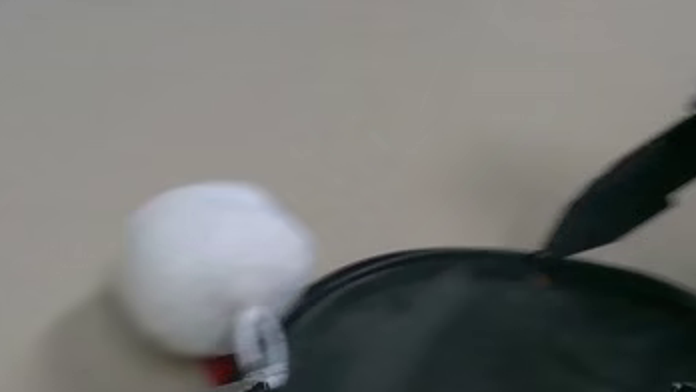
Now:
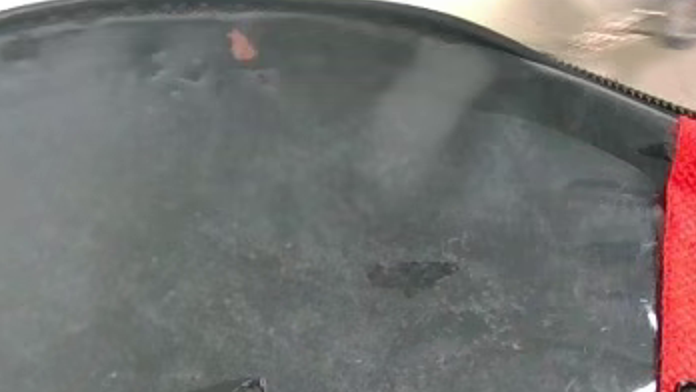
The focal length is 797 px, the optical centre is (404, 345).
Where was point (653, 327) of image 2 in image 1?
out of view
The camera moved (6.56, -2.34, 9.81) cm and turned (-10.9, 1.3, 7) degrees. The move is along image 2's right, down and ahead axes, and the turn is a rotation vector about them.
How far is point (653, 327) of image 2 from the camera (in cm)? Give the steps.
In image 1: out of view, so can't triangulate
Depth by eye ≈ 12.0 cm
